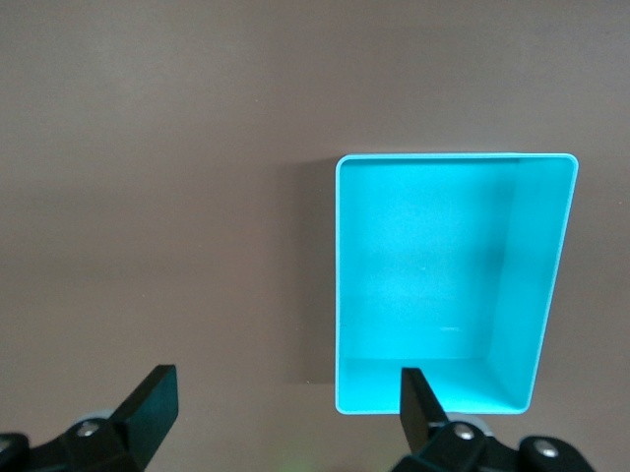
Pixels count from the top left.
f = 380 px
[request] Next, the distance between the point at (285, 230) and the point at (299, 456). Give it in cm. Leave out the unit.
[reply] 38.8
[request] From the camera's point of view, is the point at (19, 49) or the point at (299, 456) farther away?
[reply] point at (299, 456)
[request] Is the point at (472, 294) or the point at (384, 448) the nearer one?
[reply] point at (472, 294)
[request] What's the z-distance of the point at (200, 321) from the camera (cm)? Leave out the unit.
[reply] 55.2
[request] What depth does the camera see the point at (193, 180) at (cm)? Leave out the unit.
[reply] 49.2
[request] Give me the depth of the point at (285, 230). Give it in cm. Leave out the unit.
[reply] 50.9
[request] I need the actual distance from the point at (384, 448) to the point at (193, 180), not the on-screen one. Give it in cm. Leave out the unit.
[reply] 51.2
